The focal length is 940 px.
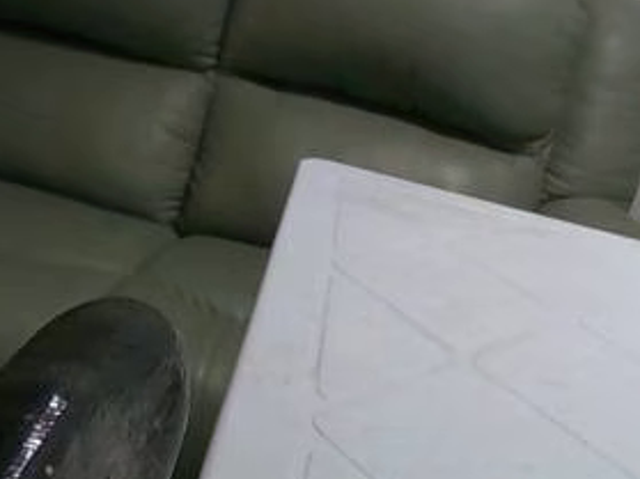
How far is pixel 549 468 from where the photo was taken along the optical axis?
13.68 inches

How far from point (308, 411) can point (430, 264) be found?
21.7 centimetres

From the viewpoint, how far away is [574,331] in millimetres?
497

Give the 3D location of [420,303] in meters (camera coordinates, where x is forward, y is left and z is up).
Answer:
(0.482, -0.053, -0.034)

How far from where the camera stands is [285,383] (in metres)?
0.362

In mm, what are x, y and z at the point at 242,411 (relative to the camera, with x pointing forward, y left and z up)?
(336, 28, -62)

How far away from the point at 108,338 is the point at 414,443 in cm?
26.9

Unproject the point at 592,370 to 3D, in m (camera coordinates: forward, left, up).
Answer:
(0.453, -0.137, -0.066)

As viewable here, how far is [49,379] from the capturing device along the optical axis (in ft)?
0.256

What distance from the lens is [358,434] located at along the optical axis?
339mm

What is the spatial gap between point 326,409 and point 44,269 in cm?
69.0

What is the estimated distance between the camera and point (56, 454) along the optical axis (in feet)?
0.229

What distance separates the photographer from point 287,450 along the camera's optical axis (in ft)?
1.043

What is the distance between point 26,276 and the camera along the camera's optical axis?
3.128ft

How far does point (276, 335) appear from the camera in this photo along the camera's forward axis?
0.403 meters
